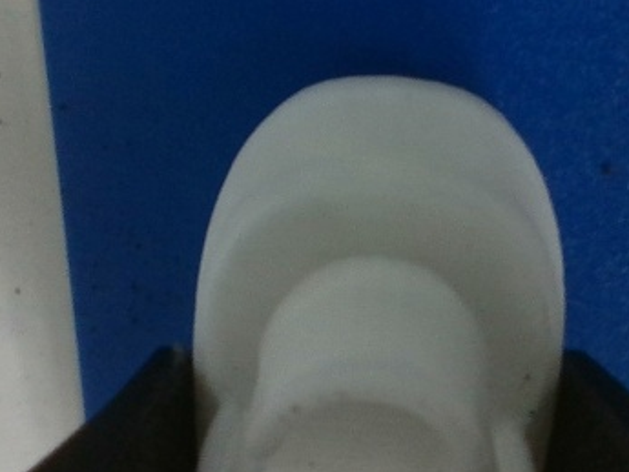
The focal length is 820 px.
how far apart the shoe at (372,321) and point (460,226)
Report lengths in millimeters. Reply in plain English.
That's roughly 17 millimeters.
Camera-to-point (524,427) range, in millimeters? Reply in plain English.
Looks like 112 millimeters.
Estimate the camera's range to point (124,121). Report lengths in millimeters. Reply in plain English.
124 millimeters.
